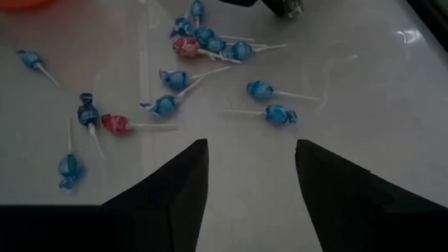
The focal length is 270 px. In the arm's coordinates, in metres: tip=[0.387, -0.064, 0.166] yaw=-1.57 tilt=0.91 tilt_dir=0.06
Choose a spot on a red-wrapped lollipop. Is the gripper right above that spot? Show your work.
Red-wrapped lollipop: at (117, 123)
Spot straight below the gripper: (255, 218)
Offset right in the picture ≈ -0.145 m
Offset up in the picture ≈ 0.093 m
Picture right, in the arm's axes = (cos(yaw), sin(yaw)) = (cos(-1.57), sin(-1.57)) = (0.001, -1.000)
Picture up, in the arm's axes = (-sin(yaw), cos(yaw)) = (1.000, 0.001)
Move = offset right × picture right + offset up × picture up = -0.145 × (0.001, -1.000) + 0.093 × (1.000, 0.001) = (0.093, 0.145) m
Target = tip + move = (0.387, -0.064) + (0.093, 0.145) = (0.480, 0.081) m
Distance to move = √(0.093² + 0.145²) = 0.172 m
Lined up (within 0.02 m)? 0.172 ≥ 0.02, so no
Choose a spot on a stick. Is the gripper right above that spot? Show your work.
Stick: at (40, 66)
Spot straight below the gripper: (255, 218)
Offset right in the picture ≈ -0.269 m
Offset up in the picture ≈ 0.181 m
Picture right, in the arm's axes = (cos(yaw), sin(yaw)) = (cos(-1.57), sin(-1.57)) = (0.001, -1.000)
Picture up, in the arm's axes = (-sin(yaw), cos(yaw)) = (1.000, 0.001)
Move = offset right × picture right + offset up × picture up = -0.269 × (0.001, -1.000) + 0.181 × (1.000, 0.001) = (0.181, 0.269) m
Target = tip + move = (0.387, -0.064) + (0.181, 0.269) = (0.568, 0.205) m
Distance to move = √(0.181² + 0.269²) = 0.324 m
Lined up (within 0.02 m)? 0.324 ≥ 0.02, so no
